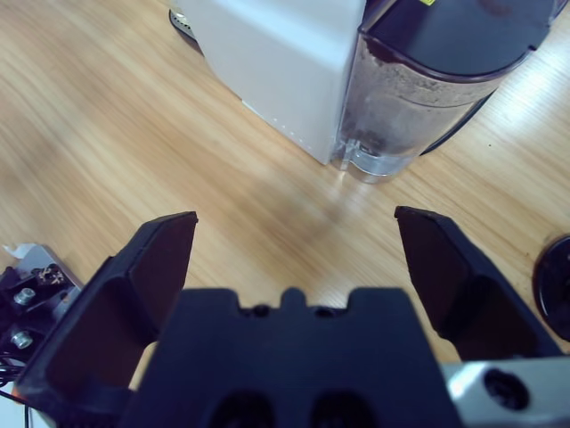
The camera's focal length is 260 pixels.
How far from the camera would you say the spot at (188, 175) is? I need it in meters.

Approximately 0.303 m.

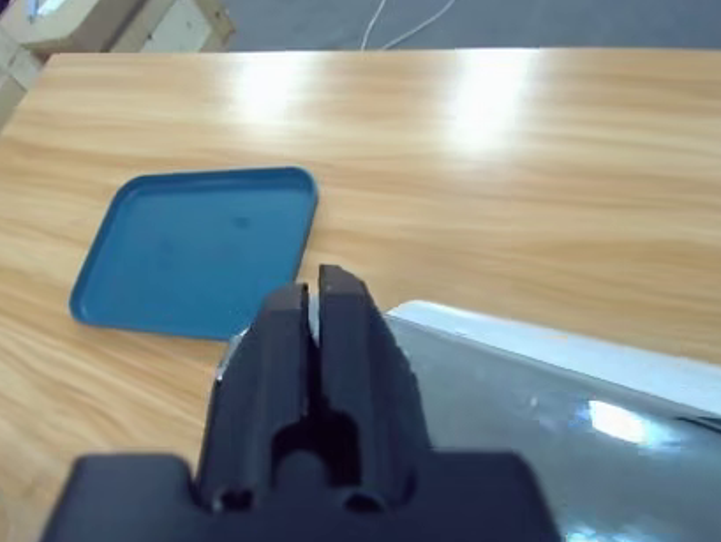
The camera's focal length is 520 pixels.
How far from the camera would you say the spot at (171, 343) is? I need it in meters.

Approximately 0.437 m.

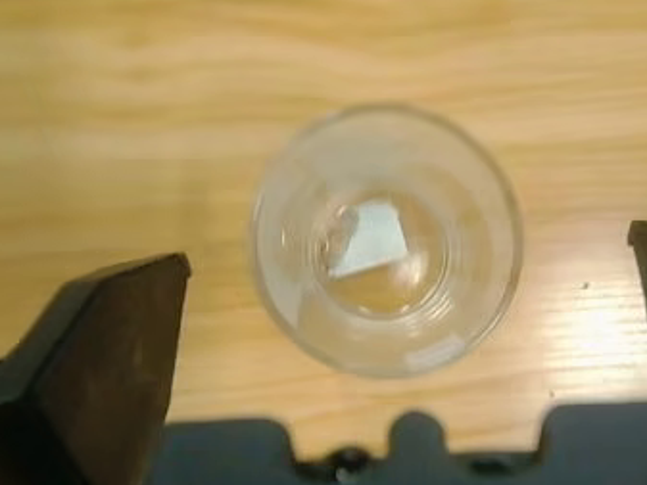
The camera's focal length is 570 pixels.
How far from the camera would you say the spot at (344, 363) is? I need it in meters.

Approximately 0.228 m.

